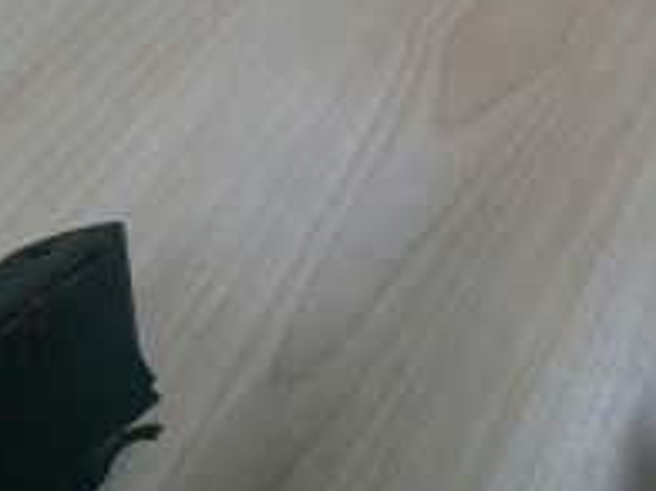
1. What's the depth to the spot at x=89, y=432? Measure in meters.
The camera is 0.076 m from the spot at x=89, y=432.
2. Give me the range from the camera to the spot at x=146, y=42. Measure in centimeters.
15.7 cm from the camera.
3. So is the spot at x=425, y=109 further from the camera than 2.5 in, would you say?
Yes
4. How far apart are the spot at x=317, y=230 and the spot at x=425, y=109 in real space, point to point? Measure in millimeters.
Approximately 35 mm.
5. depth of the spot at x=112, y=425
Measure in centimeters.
Roughly 8.0 cm.
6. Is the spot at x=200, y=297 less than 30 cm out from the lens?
Yes
